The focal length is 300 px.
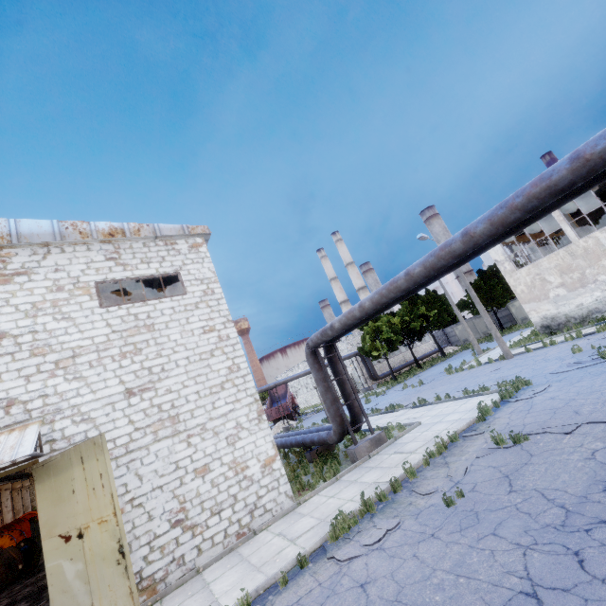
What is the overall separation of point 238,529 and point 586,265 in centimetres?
2509

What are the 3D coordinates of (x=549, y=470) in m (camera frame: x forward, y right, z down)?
(6.26, 5.09, 3.45)

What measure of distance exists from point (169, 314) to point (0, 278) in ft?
16.2

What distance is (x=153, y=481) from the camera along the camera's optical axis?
29.5 ft

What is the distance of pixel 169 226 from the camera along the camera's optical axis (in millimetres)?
12438

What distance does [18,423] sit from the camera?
820cm

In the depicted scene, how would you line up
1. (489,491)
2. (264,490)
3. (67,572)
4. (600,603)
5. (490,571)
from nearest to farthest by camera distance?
(600,603), (490,571), (489,491), (67,572), (264,490)

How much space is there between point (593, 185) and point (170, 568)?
1367 cm

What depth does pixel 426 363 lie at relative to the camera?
4197 cm

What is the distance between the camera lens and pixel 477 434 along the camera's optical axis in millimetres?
9602

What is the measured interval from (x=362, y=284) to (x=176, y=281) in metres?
53.4

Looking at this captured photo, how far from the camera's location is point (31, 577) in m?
13.8

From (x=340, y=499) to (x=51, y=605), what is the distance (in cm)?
743

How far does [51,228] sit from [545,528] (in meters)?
14.9

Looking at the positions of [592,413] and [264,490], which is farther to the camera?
[264,490]

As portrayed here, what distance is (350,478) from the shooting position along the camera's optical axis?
417 inches

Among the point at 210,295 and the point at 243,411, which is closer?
the point at 243,411

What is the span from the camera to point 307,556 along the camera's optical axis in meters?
6.79

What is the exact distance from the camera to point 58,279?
1008 centimetres

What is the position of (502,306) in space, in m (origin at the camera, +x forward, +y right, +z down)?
(42.25, 27.79, 0.46)

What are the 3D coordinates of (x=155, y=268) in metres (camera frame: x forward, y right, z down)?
(11.74, -5.71, -1.34)

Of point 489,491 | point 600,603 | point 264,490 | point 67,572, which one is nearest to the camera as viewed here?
point 600,603

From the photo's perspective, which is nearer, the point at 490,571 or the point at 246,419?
the point at 490,571
